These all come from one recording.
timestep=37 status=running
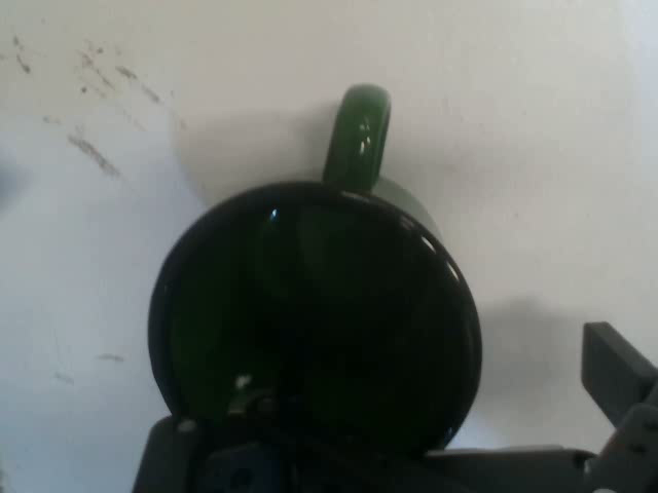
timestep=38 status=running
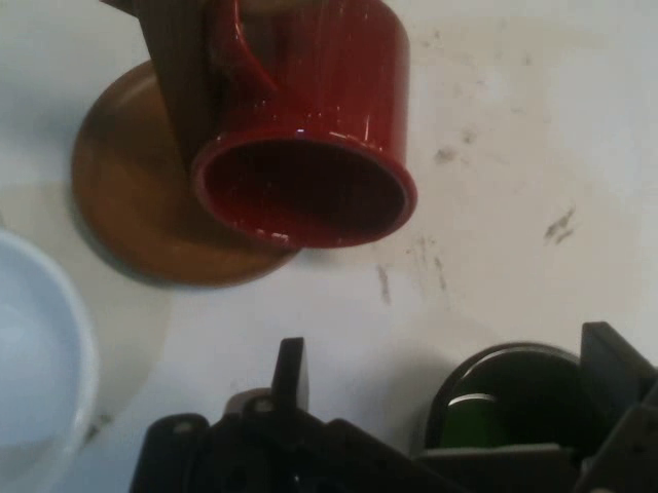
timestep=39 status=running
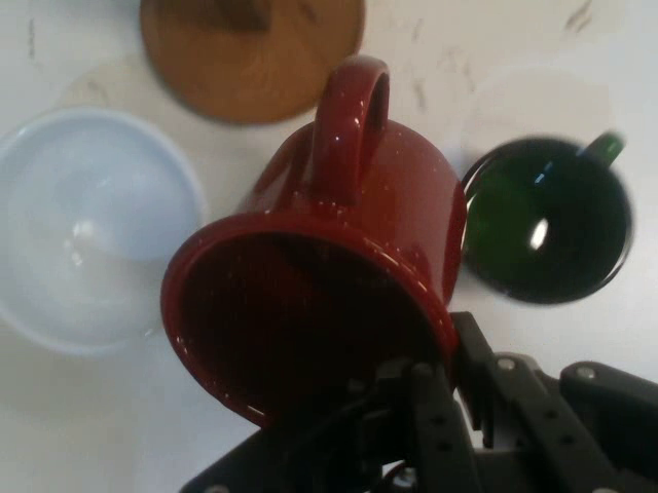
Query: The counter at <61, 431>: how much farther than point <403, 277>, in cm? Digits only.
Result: 28.1
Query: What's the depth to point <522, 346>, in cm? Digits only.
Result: 39.9
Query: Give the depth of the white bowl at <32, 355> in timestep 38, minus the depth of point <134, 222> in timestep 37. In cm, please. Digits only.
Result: 6.8
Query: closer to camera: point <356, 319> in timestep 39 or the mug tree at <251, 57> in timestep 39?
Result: point <356, 319> in timestep 39
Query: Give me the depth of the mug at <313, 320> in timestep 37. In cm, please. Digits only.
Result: 22.1
